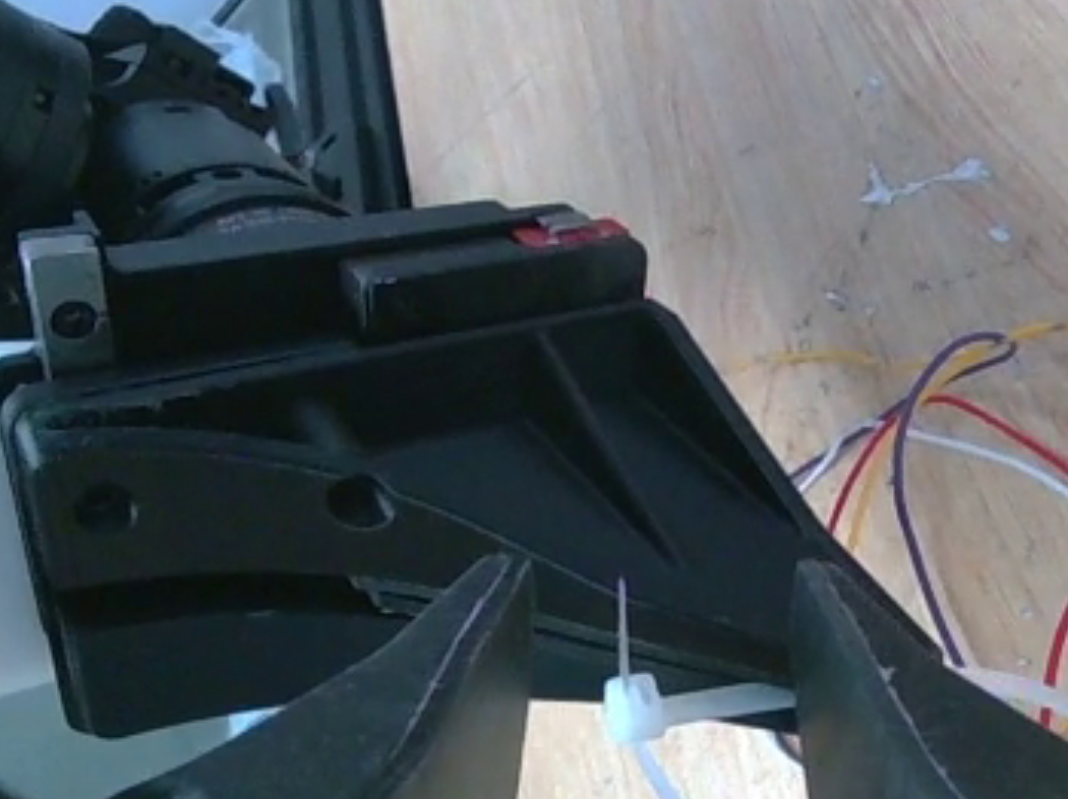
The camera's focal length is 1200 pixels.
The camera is 10.3in above the work surface.
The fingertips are 6.0in off the work surface.
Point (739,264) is 0.0in above the work surface.
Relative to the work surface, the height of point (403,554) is 6.4in.
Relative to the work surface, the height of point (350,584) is 6.4in.
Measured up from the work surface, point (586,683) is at 5.5in.
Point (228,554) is 7.0in above the work surface.
